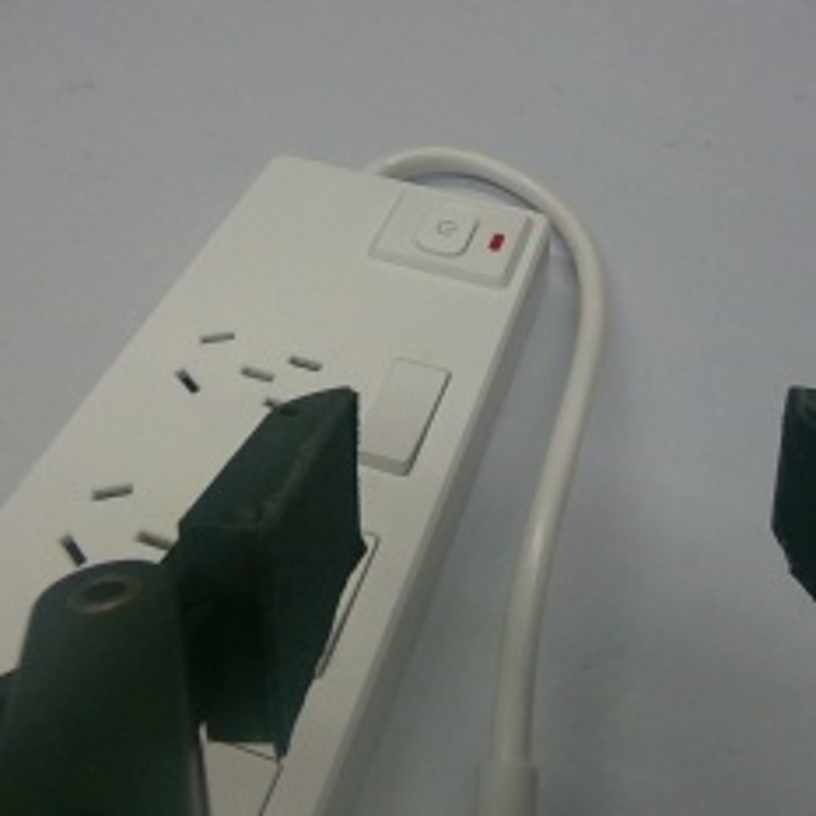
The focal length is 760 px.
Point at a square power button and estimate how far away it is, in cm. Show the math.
Location: (446, 236)
Edges: (391, 220), (517, 251)
Apparent size = sqrt((517 - 391)**2 + (251 - 220)**2) = 130 px
Physical size ~ 3.6 cm
Distance = focal length * physical size / apparent size = 760 * 3.6 / 130 = 21.0 cm
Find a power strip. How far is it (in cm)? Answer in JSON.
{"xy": [358, 285], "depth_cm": 19.5}
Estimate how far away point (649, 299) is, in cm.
22.9
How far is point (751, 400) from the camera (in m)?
0.209
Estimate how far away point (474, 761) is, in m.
0.153
